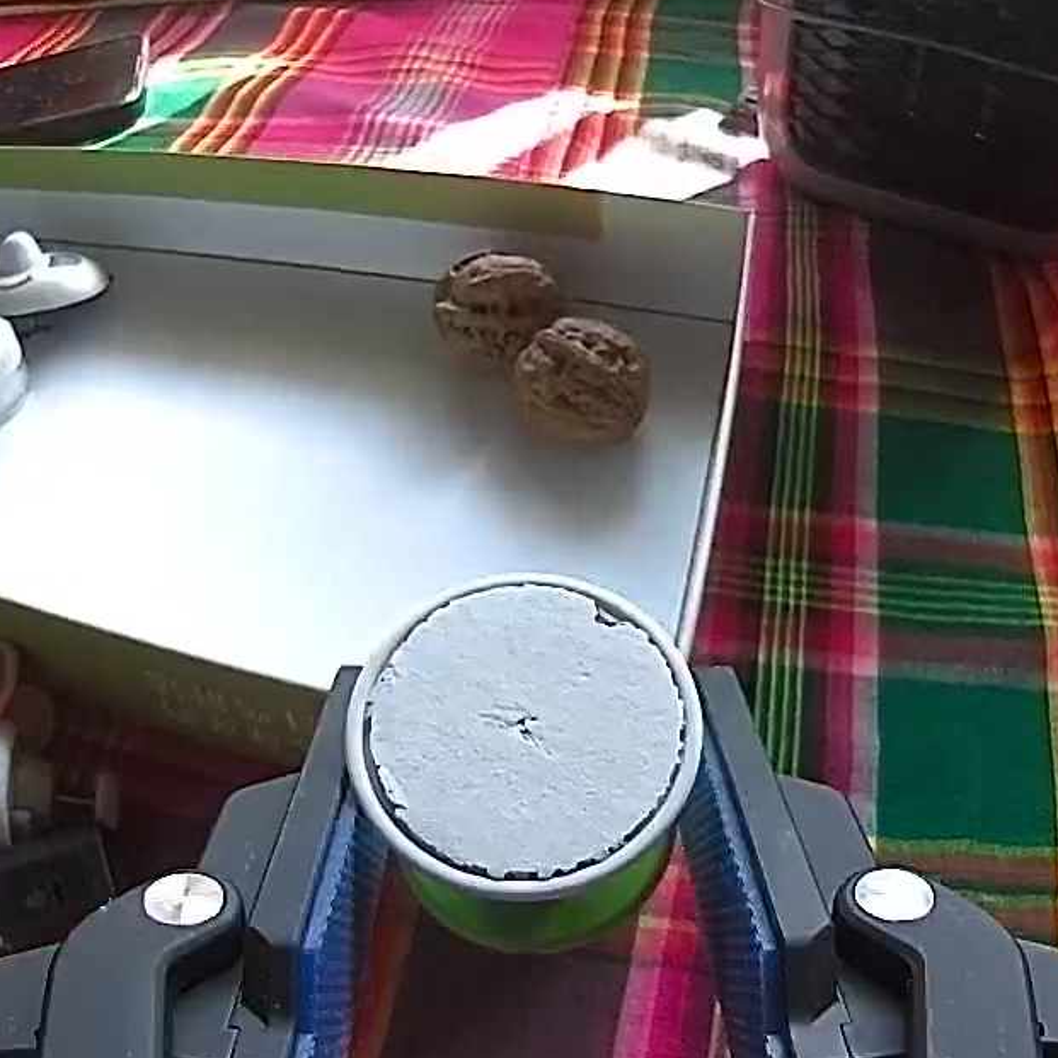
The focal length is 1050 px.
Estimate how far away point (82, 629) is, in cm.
16.1
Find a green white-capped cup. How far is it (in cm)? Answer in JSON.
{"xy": [527, 724], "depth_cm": 9.6}
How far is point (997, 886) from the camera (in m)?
0.16
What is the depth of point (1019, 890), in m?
0.16
